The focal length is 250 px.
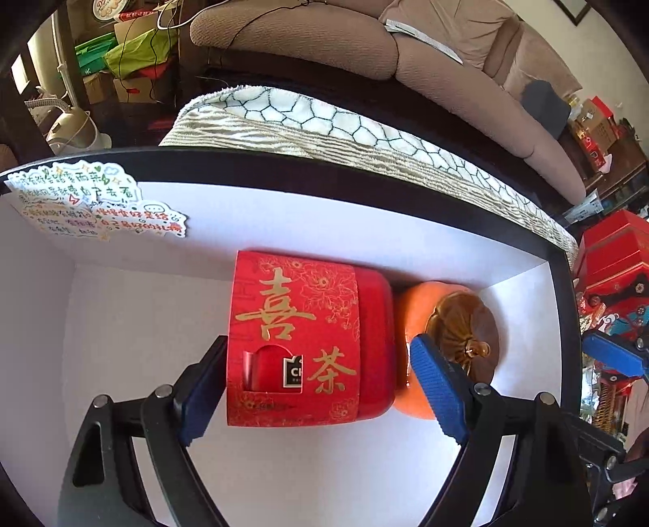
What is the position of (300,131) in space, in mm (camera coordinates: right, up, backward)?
(-21, 128, -202)

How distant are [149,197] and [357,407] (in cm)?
11.5

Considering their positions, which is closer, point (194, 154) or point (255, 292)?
point (194, 154)

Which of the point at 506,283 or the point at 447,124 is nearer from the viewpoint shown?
the point at 506,283

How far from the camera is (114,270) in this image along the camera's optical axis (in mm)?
133

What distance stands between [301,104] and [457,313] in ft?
0.734

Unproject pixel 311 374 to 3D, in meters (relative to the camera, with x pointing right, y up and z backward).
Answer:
(-0.005, -0.040, -0.093)

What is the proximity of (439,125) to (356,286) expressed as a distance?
2.587 feet

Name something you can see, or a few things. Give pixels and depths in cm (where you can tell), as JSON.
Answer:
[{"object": "colourful sticker", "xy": [92, 199]}, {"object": "brown lid", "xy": [454, 320], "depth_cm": 11.7}]

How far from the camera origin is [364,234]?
0.095 m

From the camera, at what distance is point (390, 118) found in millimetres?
654

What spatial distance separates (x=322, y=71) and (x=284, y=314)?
713 millimetres

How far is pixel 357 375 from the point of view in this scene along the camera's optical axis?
9.9cm

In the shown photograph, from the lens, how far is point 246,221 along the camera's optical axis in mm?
86

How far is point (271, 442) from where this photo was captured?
0.131 meters

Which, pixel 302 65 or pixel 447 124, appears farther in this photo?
pixel 447 124

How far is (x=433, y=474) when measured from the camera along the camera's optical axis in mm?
144

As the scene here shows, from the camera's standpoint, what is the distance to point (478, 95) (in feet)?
1.707
